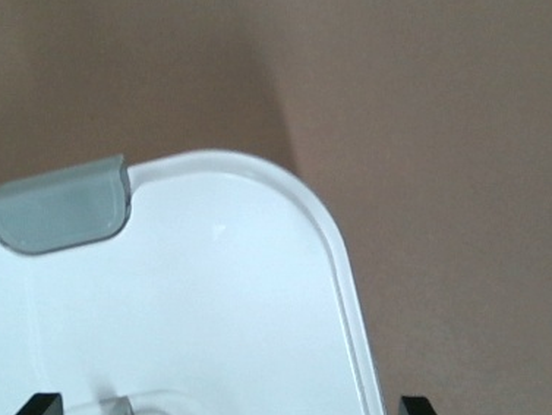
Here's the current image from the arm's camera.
is pixel column 135, row 120 behind pixel column 208, row 307 depth-wise Answer: Yes
How far is pixel column 199, row 63 from where the picture was taken? Answer: About 38.5 centimeters
Distance from pixel column 199, row 63 to pixel column 75, row 103? Answer: About 9.2 centimeters
Estimate, in the real 3D scene, the distance from pixel column 519, row 274 to pixel column 445, row 357. Answer: About 7.7 centimeters
Please give distance of pixel column 391, row 129 from pixel column 135, row 120. Answer: About 17.6 centimeters
depth from camera for pixel column 75, row 103 Answer: About 39.4 centimeters
Tell me if pixel column 445, row 357 is nearer to the camera than 27 centimeters. Answer: No
